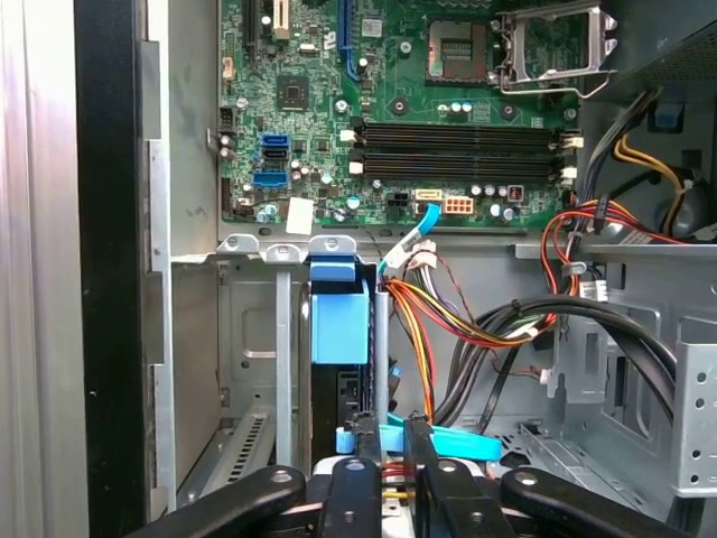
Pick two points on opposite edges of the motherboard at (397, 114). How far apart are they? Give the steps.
True size ~ 24.7 cm
Edges: (219, 114), (577, 114)
Apparent size = 577 - 219 = 358 px
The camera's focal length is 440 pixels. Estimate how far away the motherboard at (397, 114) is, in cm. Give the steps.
Distance from the camera = focal length * true size / apparent size = 440 * 24.7 / 358 = 30.4 cm
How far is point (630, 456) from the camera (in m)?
0.254
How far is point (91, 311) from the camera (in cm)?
14.5
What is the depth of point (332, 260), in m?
0.165
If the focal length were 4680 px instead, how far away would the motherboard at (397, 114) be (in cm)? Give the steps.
Distance from the camera = focal length * true size / apparent size = 4680 * 24.7 / 358 = 322.9 cm
